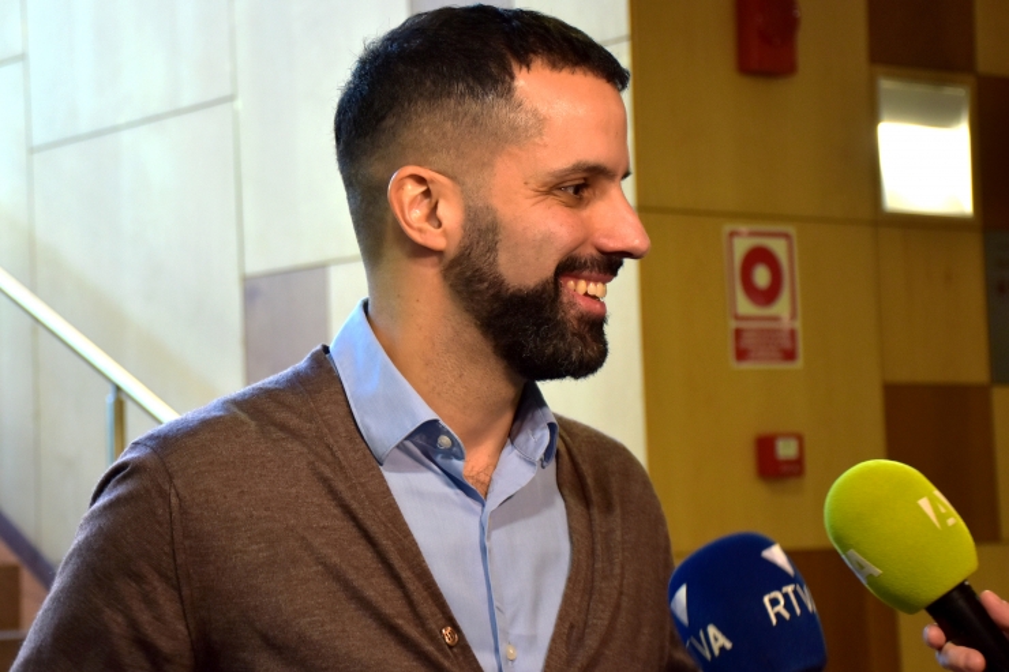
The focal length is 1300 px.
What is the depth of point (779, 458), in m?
3.244
